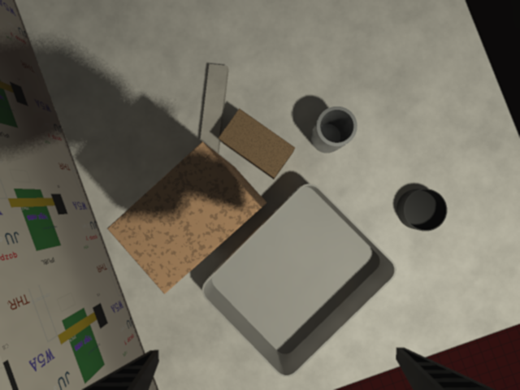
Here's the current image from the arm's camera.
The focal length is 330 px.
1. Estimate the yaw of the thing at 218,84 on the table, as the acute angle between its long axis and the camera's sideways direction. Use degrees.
83°
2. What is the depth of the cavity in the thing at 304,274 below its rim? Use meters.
0.059 m
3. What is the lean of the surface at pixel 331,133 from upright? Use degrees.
90°
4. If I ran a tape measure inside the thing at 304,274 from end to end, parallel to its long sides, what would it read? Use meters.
0.206 m
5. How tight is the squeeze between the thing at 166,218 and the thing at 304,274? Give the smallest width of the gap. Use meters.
0.017 m
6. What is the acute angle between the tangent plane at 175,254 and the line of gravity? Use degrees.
90°
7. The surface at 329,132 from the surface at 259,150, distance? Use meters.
0.119 m
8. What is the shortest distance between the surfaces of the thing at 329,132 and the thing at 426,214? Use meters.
0.114 m
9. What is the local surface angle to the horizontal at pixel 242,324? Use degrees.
90°
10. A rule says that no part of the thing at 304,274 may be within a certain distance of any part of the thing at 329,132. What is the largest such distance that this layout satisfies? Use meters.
0.052 m
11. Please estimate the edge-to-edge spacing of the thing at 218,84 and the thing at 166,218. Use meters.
0.009 m
